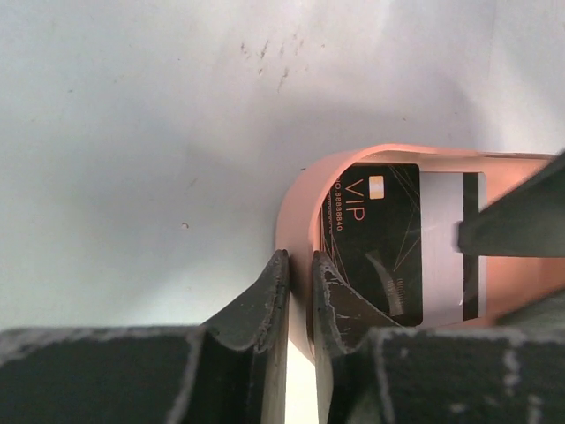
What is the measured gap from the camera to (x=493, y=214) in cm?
15.7

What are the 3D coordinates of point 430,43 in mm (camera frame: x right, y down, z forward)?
(91, -104, 228)

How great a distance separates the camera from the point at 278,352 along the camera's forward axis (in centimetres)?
9.3

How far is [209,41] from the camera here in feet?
0.502

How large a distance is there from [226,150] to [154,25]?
52mm

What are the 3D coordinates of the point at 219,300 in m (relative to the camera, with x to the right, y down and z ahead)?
(-0.026, 0.037, 0.158)

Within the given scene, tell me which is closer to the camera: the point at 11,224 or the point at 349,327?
the point at 349,327

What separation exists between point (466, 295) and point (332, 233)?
0.089 meters

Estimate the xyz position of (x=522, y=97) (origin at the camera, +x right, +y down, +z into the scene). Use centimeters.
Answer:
(19.4, -9.2, 29.3)

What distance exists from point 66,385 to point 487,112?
29.9cm

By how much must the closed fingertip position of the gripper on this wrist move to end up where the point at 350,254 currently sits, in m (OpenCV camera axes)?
(0.025, 0.002, 0.031)

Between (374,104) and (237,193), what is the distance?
0.313 feet

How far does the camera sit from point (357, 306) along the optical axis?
0.088 m

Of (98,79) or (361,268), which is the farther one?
(361,268)

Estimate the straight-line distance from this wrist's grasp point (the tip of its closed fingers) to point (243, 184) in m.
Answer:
0.041

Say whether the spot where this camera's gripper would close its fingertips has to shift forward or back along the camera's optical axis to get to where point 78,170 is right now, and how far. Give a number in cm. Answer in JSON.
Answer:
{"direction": "back", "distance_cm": 1.9}

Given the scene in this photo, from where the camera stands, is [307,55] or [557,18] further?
[557,18]

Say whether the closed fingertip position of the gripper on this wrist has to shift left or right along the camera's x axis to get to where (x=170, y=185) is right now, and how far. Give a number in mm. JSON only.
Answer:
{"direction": "left", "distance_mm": 50}

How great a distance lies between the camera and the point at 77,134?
5.10 inches

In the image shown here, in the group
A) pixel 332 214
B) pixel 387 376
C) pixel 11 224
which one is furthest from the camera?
pixel 332 214

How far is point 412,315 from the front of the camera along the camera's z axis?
0.634ft

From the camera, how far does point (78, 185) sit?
130 millimetres

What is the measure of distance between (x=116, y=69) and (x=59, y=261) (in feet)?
0.223

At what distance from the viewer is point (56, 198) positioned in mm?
127

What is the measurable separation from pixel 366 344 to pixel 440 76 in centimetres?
23.7

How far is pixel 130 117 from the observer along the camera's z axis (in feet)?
0.453

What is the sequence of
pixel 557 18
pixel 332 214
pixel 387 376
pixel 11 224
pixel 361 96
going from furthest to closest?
pixel 557 18 → pixel 361 96 → pixel 332 214 → pixel 11 224 → pixel 387 376
